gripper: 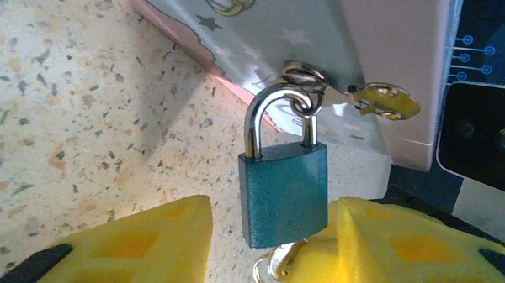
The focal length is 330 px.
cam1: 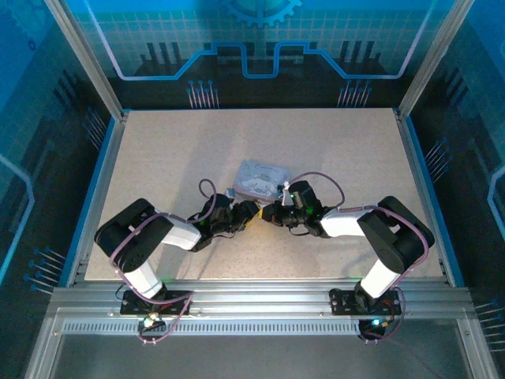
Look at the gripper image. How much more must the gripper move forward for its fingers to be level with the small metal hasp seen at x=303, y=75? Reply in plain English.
Approximately 0.6 in.
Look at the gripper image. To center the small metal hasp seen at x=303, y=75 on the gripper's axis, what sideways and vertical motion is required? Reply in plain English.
I'd say 0.3 in to the right and 1.4 in up.
